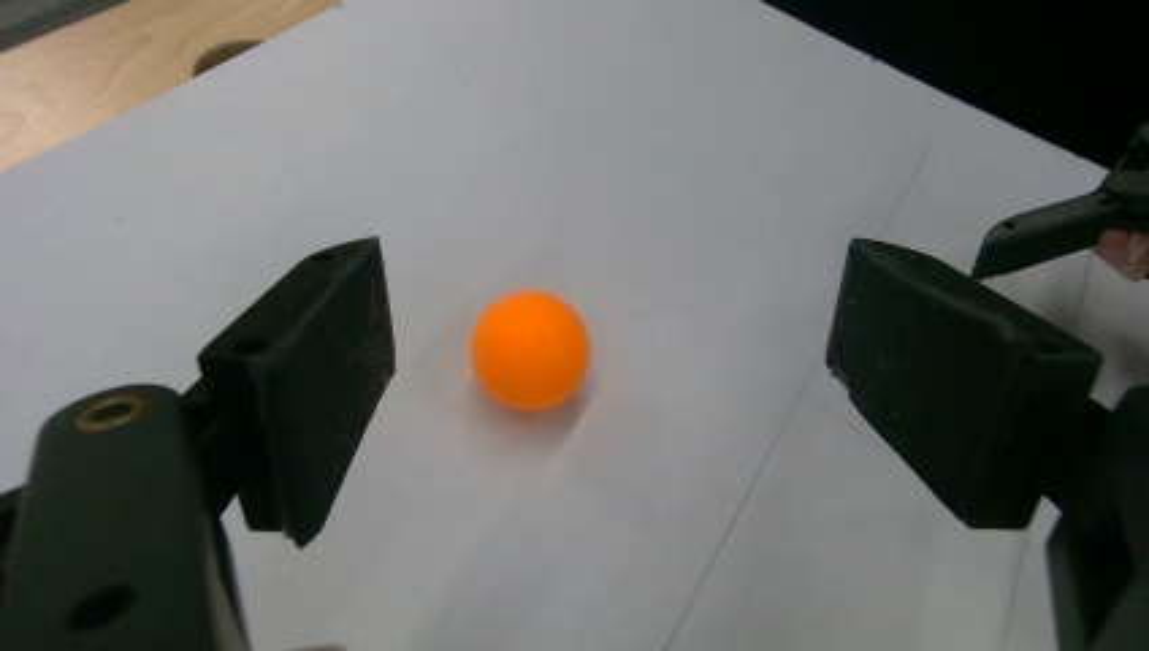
- Width across the orange ball, please.
- 4 centimetres
- Estimate the camera's range to the orange ball.
- 18 centimetres
